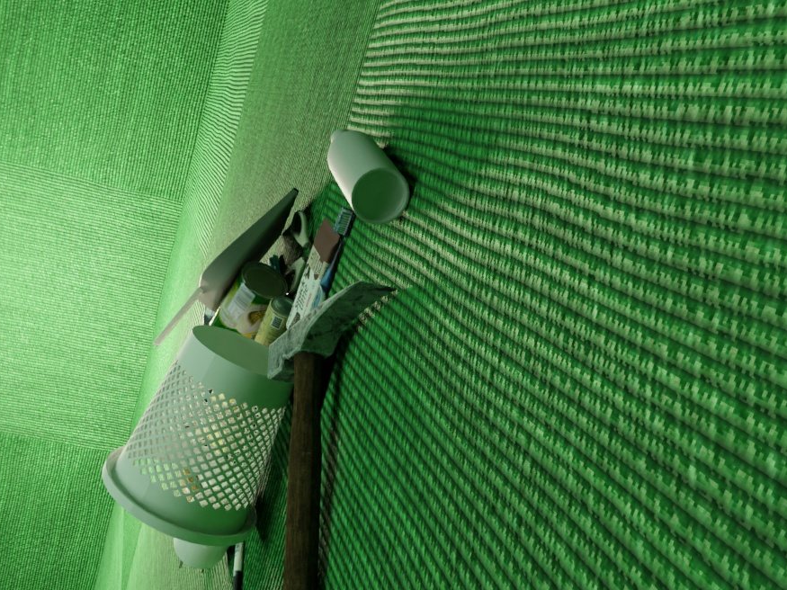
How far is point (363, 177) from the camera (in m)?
0.771
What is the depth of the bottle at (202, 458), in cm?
118.1
